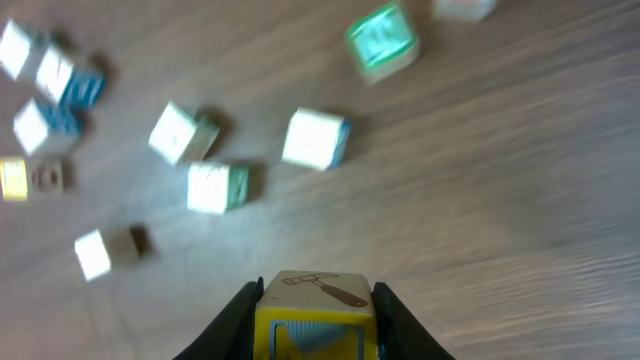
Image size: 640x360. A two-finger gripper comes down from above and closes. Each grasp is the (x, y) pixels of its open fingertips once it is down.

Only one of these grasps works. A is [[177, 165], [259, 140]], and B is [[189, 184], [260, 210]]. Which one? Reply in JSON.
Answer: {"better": "B", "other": "slips"}

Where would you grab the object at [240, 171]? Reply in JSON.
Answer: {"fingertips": [[203, 209], [241, 151]]}

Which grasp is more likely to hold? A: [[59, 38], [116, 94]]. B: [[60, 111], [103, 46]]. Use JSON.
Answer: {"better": "A", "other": "blocked"}

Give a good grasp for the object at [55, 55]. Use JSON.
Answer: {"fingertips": [[61, 40], [99, 118]]}

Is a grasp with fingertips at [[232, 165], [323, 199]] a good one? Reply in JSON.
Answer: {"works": false, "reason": "misses"}

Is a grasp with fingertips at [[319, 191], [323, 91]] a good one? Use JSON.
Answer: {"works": true}

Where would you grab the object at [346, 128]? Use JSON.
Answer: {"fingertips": [[285, 131], [360, 151]]}

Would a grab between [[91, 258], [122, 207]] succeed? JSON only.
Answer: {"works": true}

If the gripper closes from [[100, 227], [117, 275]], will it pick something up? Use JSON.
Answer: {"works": true}

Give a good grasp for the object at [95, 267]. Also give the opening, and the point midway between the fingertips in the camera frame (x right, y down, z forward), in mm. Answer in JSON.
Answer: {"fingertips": [[107, 221], [121, 275]], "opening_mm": 49, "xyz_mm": [-175, 60, 278]}

